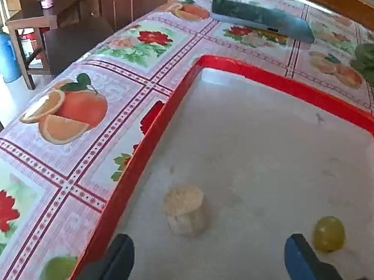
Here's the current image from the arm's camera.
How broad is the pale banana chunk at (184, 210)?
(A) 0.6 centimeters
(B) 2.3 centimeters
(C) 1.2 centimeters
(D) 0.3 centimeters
B
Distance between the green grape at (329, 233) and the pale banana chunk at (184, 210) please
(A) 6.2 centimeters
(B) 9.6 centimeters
B
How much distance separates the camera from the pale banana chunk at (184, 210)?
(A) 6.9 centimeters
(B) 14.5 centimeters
B
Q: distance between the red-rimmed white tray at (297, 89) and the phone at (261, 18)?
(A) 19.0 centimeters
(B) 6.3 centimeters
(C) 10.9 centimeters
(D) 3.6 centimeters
A
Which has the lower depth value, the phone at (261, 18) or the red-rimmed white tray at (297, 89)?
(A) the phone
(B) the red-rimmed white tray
B
